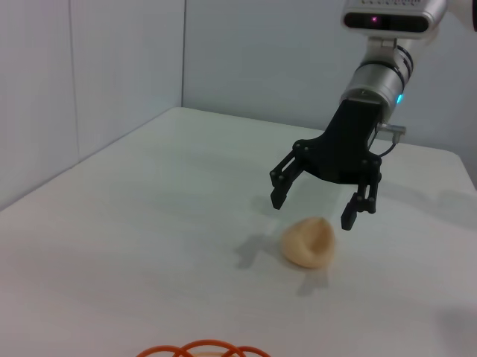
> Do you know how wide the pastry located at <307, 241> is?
5.7 cm
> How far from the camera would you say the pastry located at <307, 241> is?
48.2 cm
